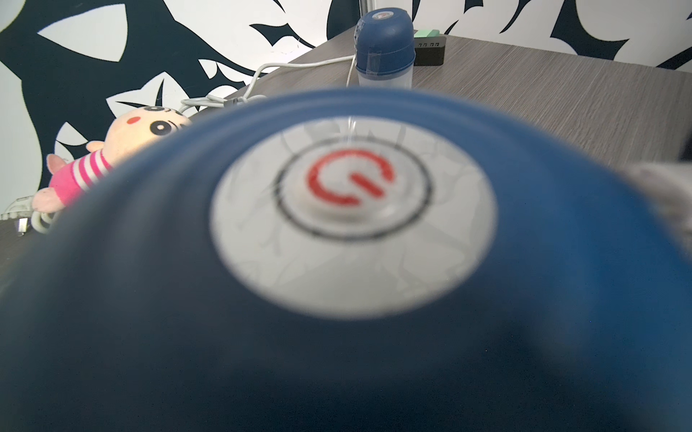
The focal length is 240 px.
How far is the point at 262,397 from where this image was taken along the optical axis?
77 millimetres

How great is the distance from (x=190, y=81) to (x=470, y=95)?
0.537 metres

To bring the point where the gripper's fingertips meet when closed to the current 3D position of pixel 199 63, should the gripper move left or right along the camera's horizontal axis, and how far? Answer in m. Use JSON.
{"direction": "left", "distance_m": 0.312}

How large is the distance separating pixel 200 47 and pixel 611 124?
0.691 metres

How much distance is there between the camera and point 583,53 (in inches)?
18.02

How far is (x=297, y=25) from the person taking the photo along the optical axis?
1.981ft

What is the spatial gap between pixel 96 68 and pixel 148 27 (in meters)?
0.107

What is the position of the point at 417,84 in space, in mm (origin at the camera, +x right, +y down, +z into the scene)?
(116, -209, 437)

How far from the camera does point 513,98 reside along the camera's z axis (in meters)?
0.372

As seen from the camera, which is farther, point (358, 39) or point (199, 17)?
point (199, 17)

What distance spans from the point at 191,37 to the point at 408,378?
625mm

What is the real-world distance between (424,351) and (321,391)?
0.040 m

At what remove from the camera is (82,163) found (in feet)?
0.953

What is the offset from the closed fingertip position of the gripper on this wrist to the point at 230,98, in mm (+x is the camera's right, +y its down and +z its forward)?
(-261, -271, 422)

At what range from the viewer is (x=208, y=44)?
1.610 ft

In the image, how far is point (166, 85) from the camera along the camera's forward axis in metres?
0.468

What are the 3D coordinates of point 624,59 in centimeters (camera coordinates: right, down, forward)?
(48.2, -24.6, 42.7)

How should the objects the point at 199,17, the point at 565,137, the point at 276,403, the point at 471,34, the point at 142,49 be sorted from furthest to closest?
the point at 471,34 → the point at 199,17 → the point at 142,49 → the point at 565,137 → the point at 276,403

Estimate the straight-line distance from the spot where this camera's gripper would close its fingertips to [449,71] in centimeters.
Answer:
49.2

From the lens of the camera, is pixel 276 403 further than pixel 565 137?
No

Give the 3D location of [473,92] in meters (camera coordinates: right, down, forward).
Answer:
(0.198, -0.178, 0.398)

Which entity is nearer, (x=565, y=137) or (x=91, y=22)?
(x=565, y=137)

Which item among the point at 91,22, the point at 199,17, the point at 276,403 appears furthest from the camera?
the point at 199,17

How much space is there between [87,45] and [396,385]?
60.1cm

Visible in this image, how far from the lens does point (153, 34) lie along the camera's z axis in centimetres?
42.7

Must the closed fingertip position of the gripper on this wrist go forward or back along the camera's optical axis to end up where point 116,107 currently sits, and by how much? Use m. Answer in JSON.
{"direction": "forward", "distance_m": 0.333}

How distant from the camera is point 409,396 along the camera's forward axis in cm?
7.2
